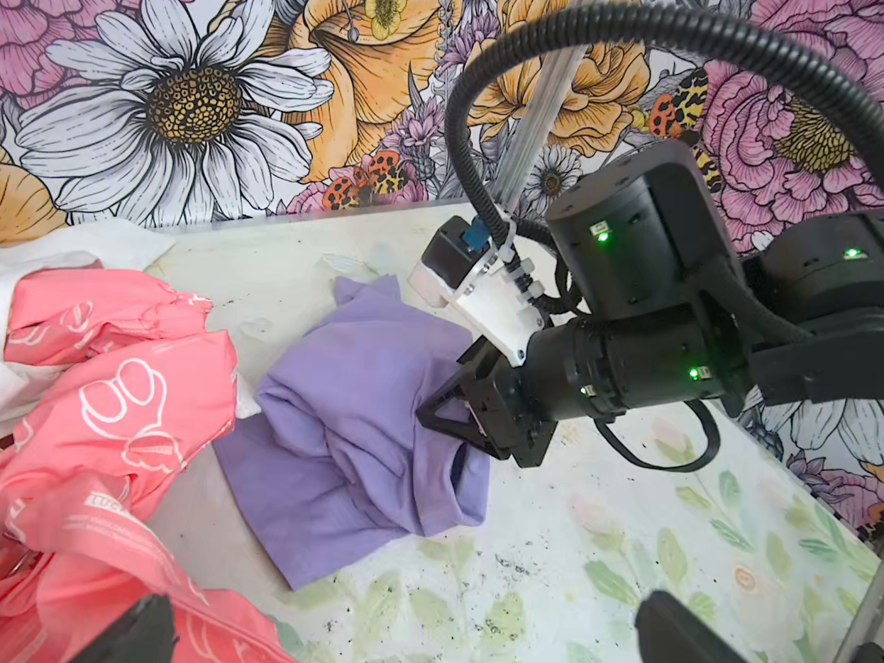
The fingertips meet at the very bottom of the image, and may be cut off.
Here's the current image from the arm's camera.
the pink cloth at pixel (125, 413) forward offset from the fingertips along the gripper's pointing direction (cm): 14.2
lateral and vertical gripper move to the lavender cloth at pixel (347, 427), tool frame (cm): 4.2 to the left, 12.4 down
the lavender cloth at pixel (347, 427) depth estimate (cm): 36.4
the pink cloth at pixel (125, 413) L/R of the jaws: left
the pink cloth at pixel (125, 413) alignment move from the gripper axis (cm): 13.9 to the left, 4.6 down
